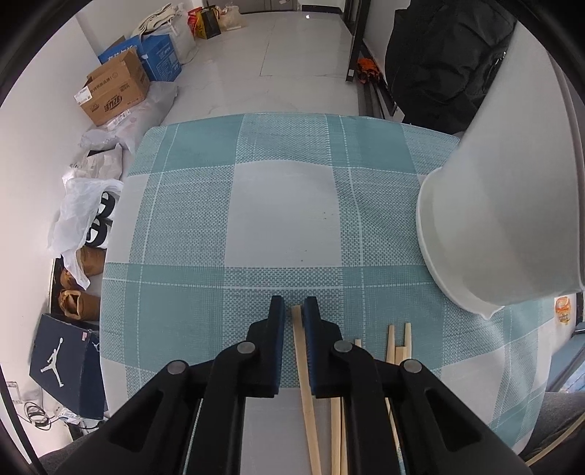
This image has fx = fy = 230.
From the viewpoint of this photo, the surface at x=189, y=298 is 0.125 m away.
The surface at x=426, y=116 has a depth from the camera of 0.310 m.
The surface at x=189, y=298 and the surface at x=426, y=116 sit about 0.458 m from each other.
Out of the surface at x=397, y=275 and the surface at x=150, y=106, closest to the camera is the surface at x=397, y=275.
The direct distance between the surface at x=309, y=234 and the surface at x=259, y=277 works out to 0.040 m.
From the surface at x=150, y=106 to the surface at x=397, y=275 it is 0.961 m.
